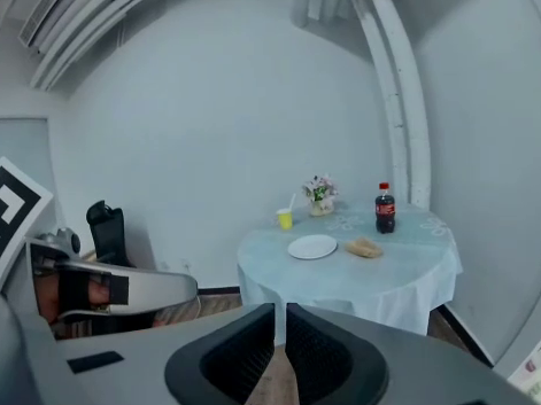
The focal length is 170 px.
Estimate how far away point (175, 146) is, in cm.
115.3
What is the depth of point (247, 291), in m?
0.51
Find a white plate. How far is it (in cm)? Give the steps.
Position in the image: (315, 246)
Edge pixels: (288, 249), (337, 244)
Size in the image = √((337 − 288)² + (249 − 244)²) = 49 px
True size ≈ 15.2 cm
Distance from the camera = focal length × true size ÷ size in the image = 170 × 15.2 ÷ 49 = 52.7 cm
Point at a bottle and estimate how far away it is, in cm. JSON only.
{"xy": [384, 202], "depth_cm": 47.9}
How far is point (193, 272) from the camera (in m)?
1.46
